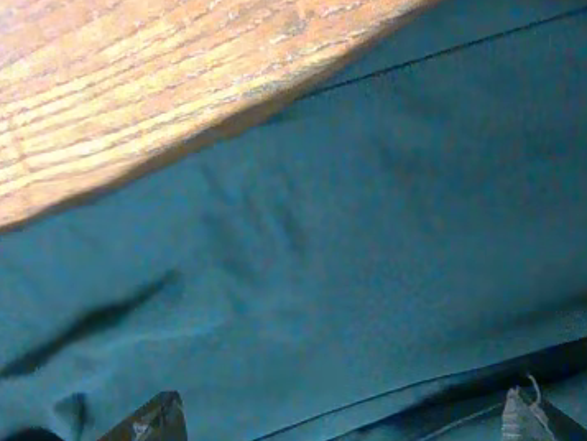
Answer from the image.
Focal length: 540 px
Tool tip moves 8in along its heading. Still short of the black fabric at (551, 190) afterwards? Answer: No.
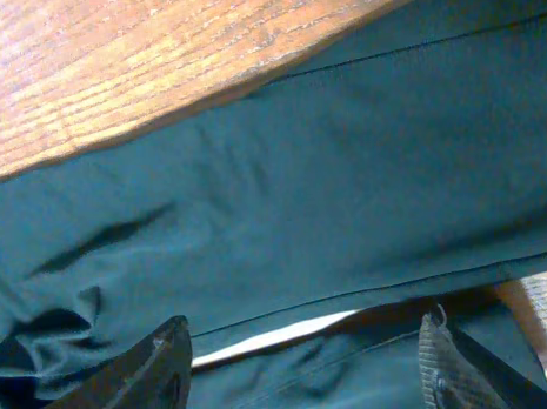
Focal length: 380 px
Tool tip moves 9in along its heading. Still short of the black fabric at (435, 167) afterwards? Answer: No.
